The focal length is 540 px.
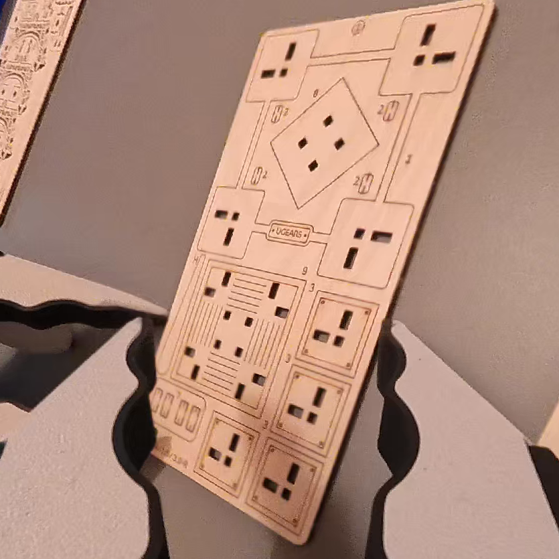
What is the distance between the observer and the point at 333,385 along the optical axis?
160 mm

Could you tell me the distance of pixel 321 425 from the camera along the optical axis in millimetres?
157

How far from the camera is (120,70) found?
11.46 inches

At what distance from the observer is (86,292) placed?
0.663ft

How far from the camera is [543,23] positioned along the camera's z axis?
160 millimetres
